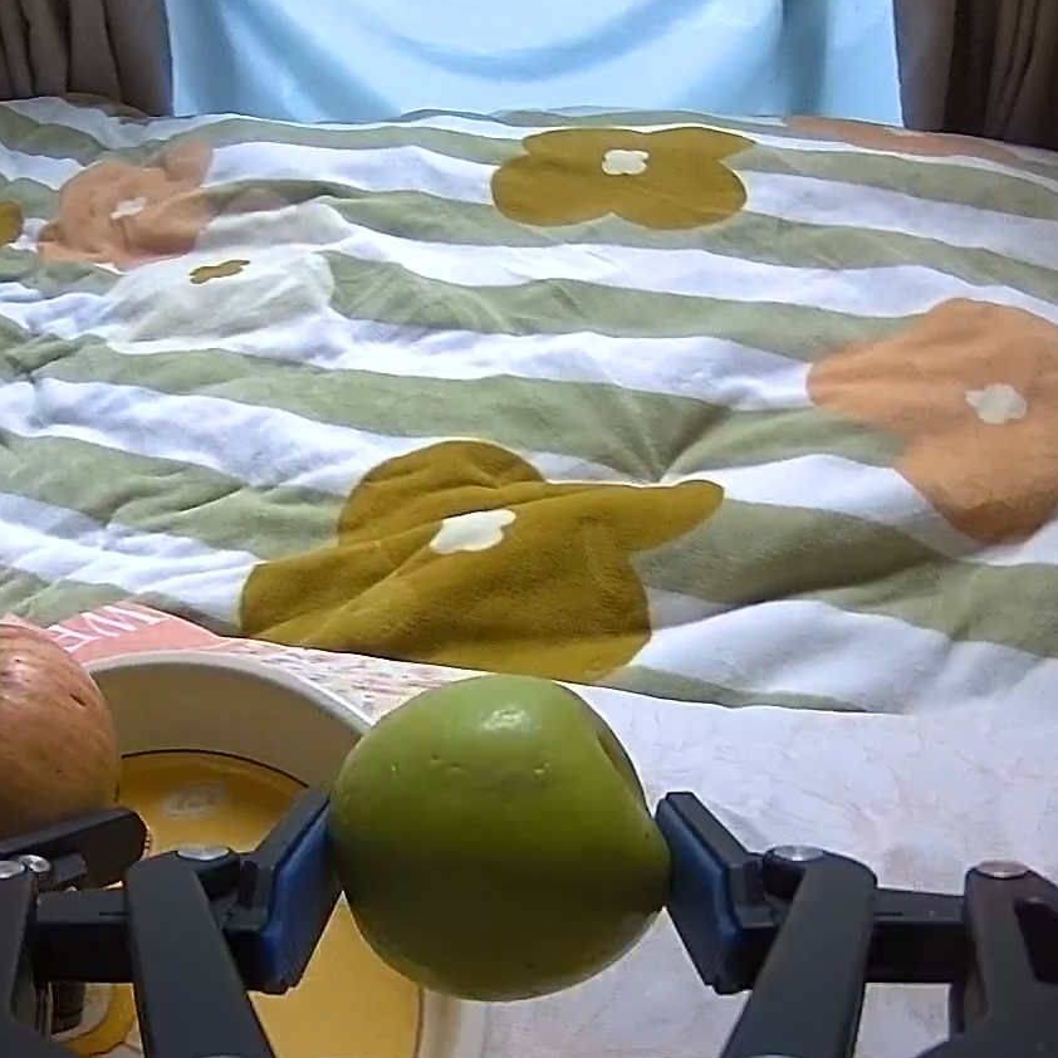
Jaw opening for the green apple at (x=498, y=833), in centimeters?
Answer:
4.3 centimeters
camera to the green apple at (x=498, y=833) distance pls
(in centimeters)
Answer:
11.4 centimeters
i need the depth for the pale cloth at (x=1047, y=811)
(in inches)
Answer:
9.4 inches
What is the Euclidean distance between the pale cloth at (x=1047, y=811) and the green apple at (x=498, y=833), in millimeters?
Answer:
211 millimeters
